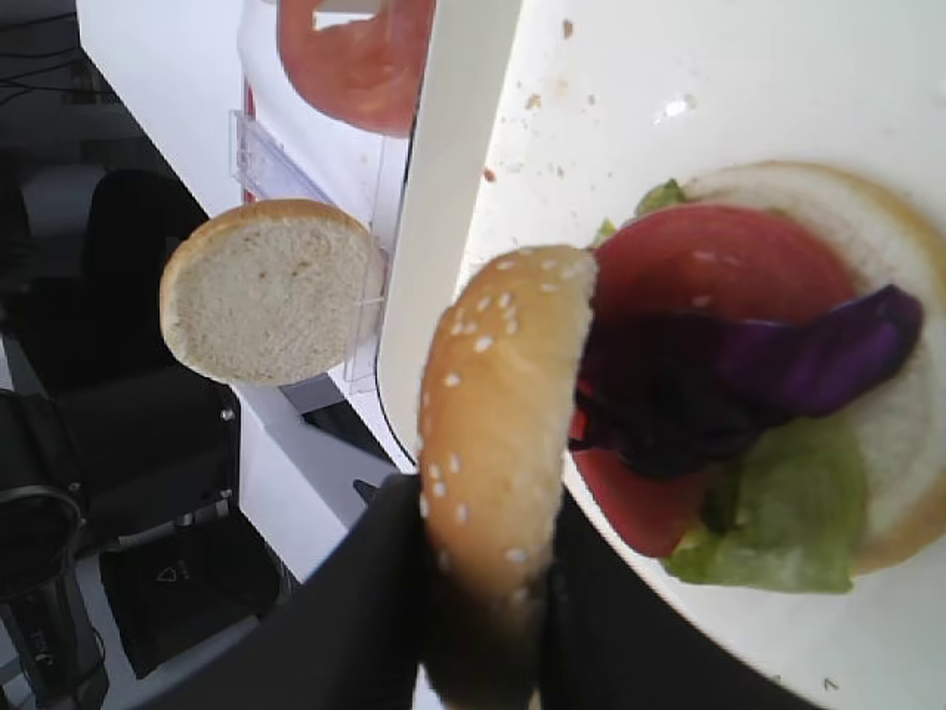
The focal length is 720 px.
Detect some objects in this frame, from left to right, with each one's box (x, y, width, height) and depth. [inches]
- black office chair: [0, 172, 279, 538], 16.1 in
- clear plastic part: [231, 111, 177, 282], 14.7 in
- red tomato slice: [278, 0, 157, 138], 9.0 in
- white cutting board: [378, 0, 568, 710], 7.6 in
- red tomato slice: [574, 203, 280, 353], 5.4 in
- green lettuce leaf: [636, 179, 50, 38], 6.3 in
- green lettuce leaf: [664, 414, 204, 179], 5.7 in

